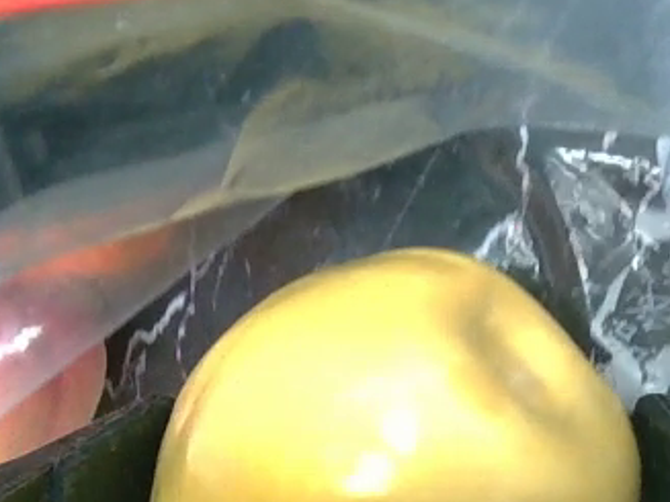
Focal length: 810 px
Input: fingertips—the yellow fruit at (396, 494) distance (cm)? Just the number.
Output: 4.5
